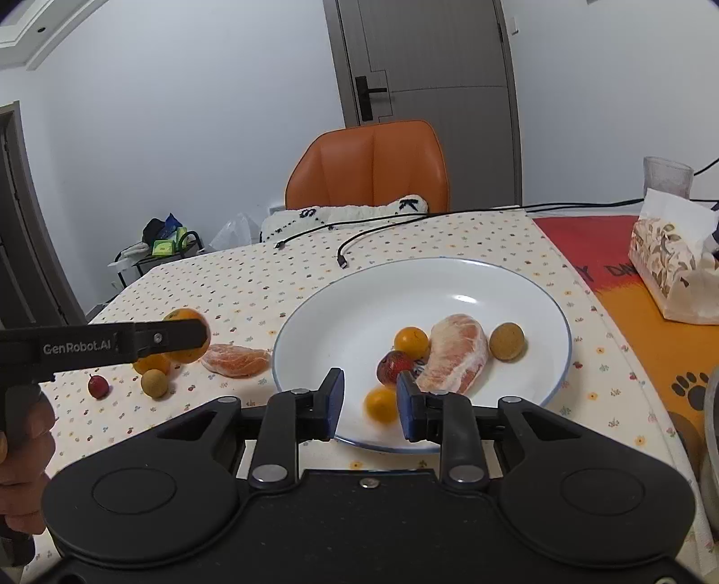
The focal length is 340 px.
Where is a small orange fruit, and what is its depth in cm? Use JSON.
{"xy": [380, 404], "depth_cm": 19.6}
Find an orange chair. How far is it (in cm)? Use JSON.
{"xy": [368, 166], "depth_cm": 89.2}
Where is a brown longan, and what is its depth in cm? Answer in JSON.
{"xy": [506, 342], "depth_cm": 22.0}
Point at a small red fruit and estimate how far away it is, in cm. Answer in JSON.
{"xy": [97, 387], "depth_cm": 25.6}
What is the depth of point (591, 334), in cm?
23.2
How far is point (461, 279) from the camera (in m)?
0.294
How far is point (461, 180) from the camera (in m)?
1.658
